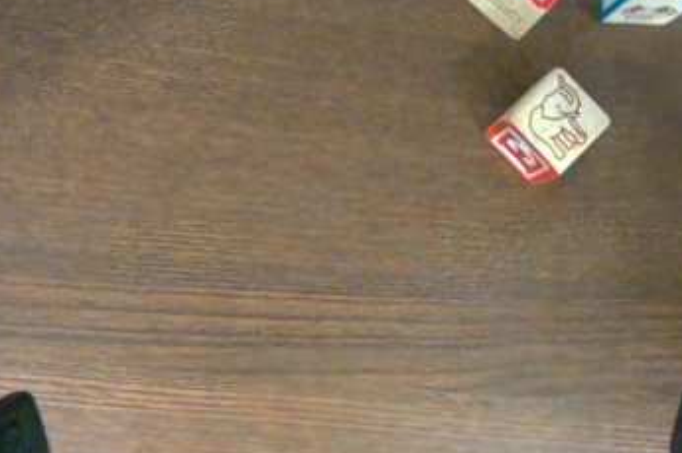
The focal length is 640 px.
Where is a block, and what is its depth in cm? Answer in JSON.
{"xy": [552, 121], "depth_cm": 24.2}
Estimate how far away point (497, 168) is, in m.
0.270
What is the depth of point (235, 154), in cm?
25.8
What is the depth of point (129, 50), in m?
0.259
